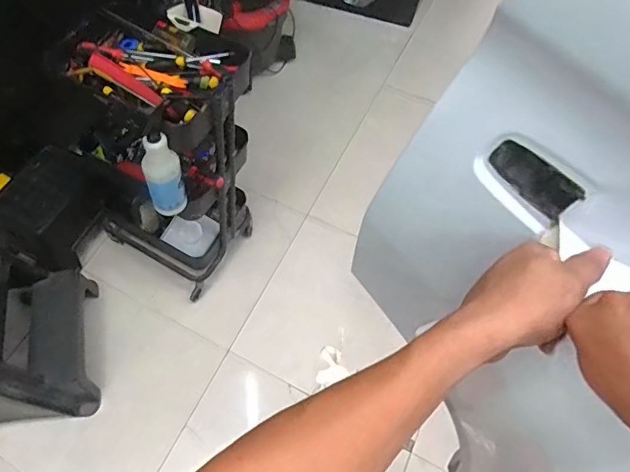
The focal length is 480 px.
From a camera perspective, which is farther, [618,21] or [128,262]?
[128,262]

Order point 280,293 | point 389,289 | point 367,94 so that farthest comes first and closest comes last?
point 367,94, point 280,293, point 389,289

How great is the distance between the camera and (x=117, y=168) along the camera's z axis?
1454 millimetres

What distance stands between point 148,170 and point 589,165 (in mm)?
856

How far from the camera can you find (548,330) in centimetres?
37.7

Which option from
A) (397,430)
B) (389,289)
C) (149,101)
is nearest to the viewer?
(397,430)

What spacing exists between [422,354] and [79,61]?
112.7 centimetres

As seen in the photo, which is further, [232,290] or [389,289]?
[232,290]

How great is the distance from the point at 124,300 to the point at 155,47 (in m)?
0.845

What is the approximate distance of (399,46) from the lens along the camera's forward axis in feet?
7.995

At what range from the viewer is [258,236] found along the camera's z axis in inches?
69.73

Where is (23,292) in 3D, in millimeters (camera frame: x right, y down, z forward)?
(-980, 189, 1442)

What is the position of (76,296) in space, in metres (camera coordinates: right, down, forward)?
(-0.714, 0.181, 1.315)

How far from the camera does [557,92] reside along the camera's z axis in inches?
16.70

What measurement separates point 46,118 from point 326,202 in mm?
1078

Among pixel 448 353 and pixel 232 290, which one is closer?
pixel 448 353

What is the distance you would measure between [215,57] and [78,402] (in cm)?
108.2

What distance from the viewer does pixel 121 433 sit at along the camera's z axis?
1.399 metres

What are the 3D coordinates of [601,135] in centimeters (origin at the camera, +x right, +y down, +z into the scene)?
(21.7, -7.8, 42.6)

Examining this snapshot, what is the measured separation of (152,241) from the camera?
1.553 m

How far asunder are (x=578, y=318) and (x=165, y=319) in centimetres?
139.2

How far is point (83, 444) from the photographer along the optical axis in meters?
1.373

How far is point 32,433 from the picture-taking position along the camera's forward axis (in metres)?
1.336
